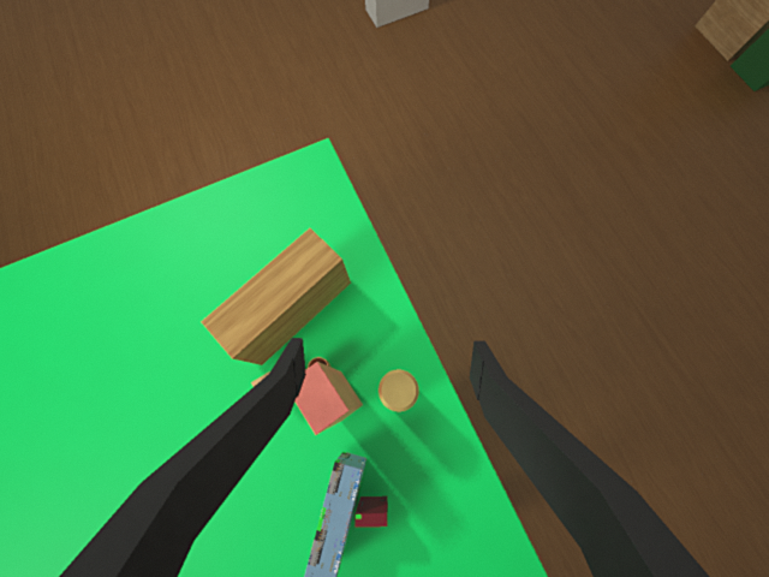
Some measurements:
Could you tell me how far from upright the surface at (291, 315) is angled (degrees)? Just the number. 0
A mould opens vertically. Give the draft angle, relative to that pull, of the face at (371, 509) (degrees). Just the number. 2
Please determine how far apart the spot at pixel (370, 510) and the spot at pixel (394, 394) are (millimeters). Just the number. 167
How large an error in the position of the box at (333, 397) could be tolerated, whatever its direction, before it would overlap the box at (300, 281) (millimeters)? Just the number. 96
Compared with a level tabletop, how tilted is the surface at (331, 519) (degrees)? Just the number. 0
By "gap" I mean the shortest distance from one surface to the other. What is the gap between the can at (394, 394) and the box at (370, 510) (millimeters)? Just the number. 130
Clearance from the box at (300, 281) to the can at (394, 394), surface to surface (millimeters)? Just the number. 165
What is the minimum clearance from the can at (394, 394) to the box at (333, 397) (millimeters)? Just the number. 34
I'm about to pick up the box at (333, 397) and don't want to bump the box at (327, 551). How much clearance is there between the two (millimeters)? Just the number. 45
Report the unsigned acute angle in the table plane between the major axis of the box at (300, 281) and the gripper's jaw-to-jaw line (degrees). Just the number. 45
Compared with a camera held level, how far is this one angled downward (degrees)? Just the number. 74
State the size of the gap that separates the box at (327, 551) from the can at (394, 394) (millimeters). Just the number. 87
